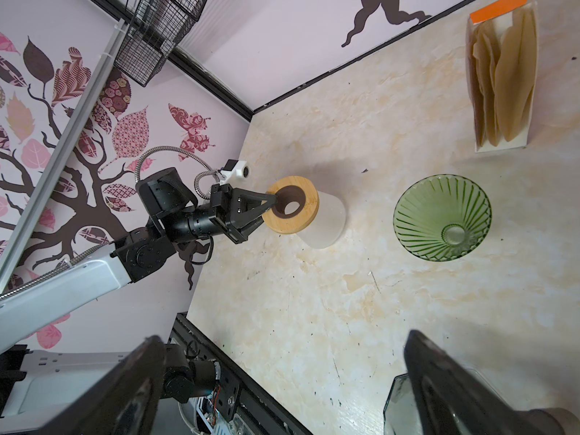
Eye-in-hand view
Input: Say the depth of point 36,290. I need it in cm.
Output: 33.2cm
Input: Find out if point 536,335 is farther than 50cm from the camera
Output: Nope
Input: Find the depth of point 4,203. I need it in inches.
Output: 21.3in
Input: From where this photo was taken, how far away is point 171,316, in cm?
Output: 80.6cm
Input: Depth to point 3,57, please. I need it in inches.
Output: 20.6in
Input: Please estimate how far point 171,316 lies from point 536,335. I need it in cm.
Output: 86.5cm
